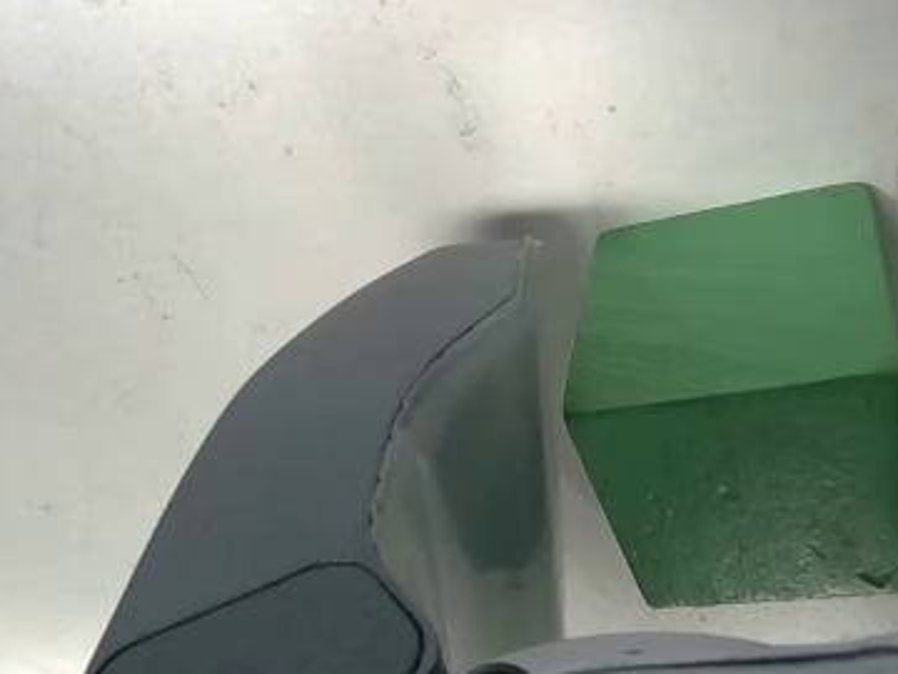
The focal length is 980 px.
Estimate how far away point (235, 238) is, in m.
0.160
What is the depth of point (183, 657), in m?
0.070
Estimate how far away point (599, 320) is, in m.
0.126
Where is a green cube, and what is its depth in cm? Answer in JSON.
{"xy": [732, 403], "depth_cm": 10.8}
